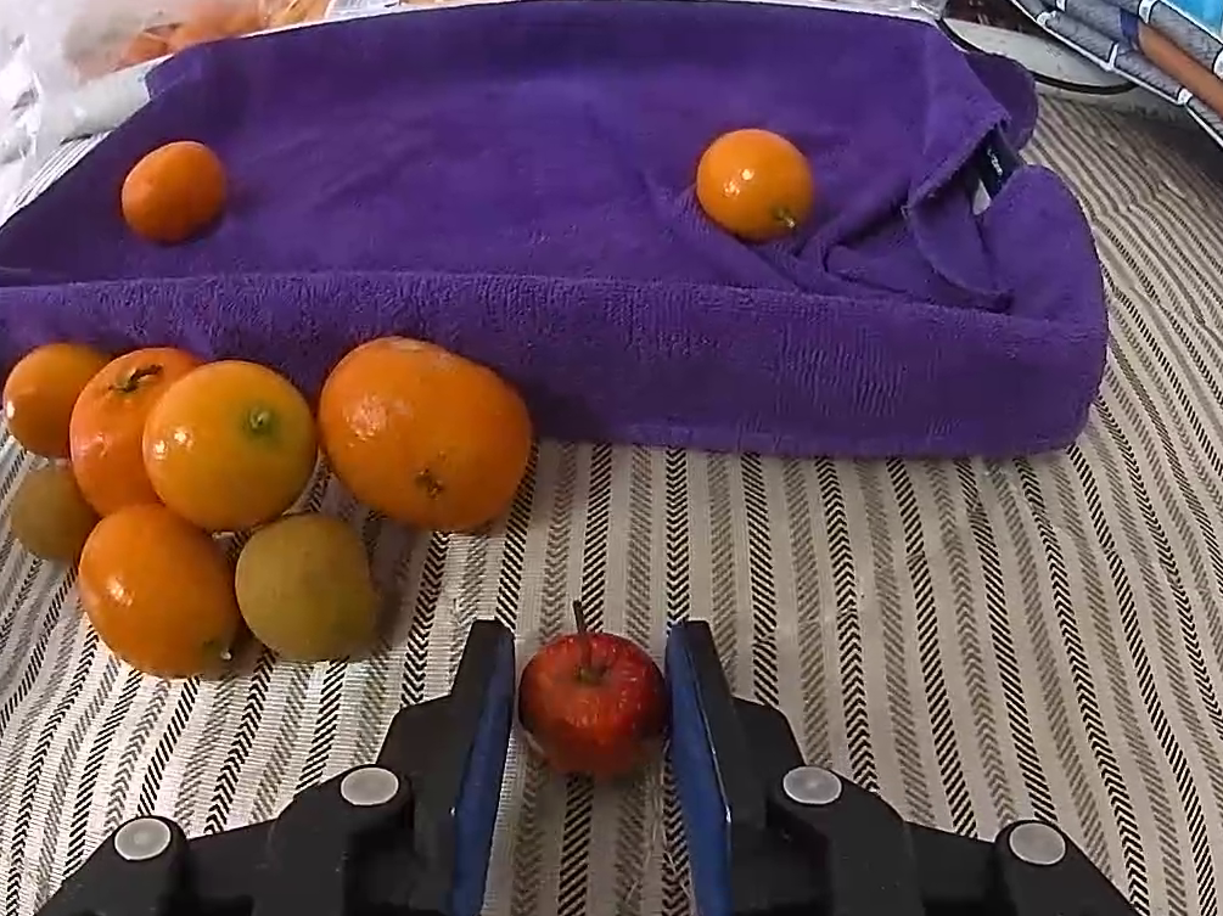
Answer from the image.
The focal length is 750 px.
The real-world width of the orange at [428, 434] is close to 0.041 meters.
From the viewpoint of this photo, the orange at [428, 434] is 0.131 meters away.
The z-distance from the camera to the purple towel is 0.241 meters.
